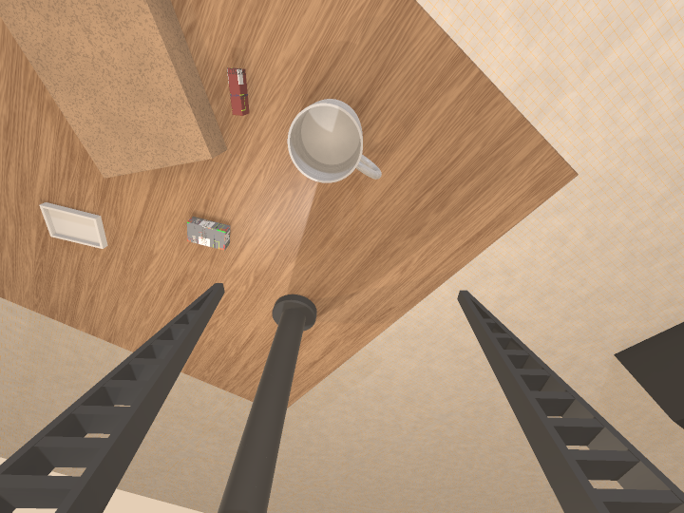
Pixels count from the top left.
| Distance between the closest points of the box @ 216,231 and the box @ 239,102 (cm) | 18.2 |
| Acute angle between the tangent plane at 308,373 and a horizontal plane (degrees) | 0 |
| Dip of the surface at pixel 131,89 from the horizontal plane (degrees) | 0 |
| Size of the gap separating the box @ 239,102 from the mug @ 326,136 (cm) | 7.0 |
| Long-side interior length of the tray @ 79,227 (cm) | 8.1 |
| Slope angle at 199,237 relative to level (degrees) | 0 |
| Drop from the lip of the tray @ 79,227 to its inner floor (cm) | 0.8 |
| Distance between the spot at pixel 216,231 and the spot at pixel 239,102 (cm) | 20.5 |
